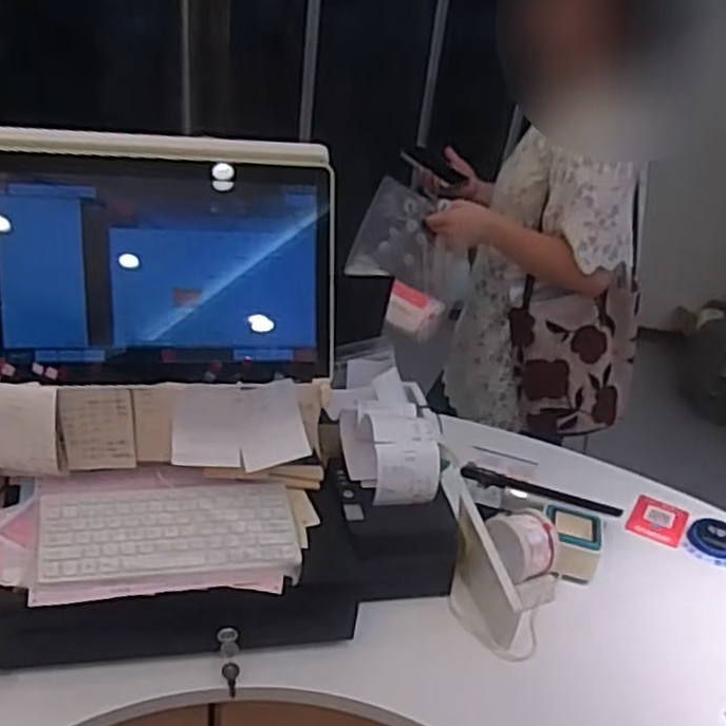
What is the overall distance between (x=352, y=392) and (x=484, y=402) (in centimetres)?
74.3

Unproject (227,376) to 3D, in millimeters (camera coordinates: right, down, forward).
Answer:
(-158, 18, 891)

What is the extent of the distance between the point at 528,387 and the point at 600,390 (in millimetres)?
140

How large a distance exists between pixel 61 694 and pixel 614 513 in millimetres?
788

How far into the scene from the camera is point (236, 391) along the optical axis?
2.945ft

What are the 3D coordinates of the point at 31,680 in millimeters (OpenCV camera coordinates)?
(-380, 360, 807)

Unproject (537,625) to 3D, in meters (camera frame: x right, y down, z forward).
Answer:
(0.229, 0.343, 0.976)

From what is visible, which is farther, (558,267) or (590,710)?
(558,267)

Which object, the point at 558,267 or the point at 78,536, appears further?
the point at 558,267

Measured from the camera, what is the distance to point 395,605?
98.3cm

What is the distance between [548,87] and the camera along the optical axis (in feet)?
4.848

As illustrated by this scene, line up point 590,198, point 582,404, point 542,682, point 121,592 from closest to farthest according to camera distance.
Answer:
point 121,592
point 542,682
point 590,198
point 582,404

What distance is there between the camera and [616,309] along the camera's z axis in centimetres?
155.5

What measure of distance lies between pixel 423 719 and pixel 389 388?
0.455 m

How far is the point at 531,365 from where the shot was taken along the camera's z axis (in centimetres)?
160.0

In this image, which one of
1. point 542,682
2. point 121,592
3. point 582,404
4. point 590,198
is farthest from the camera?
point 582,404

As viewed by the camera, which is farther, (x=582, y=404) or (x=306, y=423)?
(x=582, y=404)

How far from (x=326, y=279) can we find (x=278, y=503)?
268mm

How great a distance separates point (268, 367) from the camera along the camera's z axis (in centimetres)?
90.1

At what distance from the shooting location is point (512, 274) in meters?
1.607

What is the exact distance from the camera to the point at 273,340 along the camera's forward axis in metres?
0.902

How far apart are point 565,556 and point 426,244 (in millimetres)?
711

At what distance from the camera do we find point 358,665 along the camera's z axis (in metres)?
0.886
